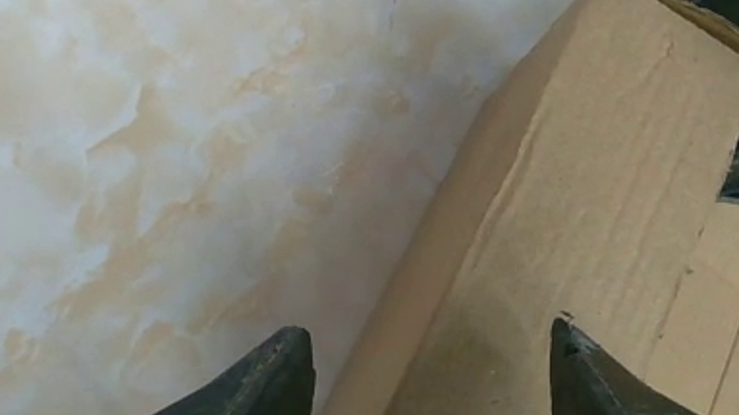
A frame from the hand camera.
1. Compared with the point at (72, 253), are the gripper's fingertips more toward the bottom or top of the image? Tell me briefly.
The gripper's fingertips are closer to the bottom edge than the point at (72, 253).
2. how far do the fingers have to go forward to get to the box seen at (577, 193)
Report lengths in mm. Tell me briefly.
40mm or so.
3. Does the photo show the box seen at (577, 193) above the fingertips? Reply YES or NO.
YES.
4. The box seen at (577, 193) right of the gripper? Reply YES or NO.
YES.
